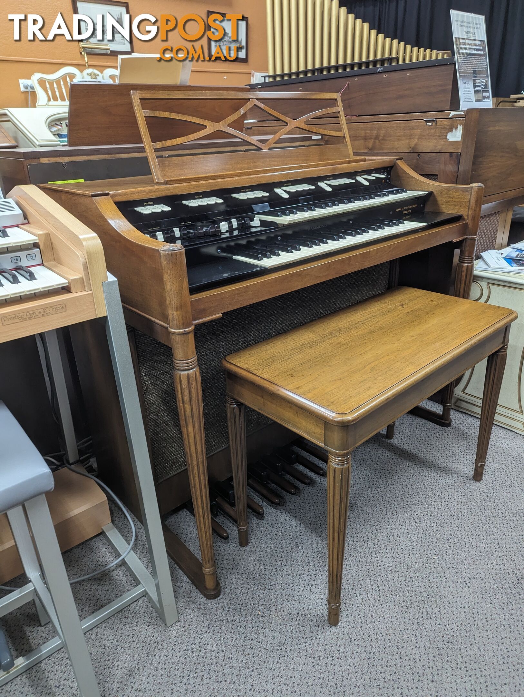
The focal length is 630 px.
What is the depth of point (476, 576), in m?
1.934
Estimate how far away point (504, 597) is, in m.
1.866
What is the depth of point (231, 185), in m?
1.894
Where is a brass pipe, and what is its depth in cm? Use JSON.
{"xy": [342, 35], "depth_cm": 347.9}
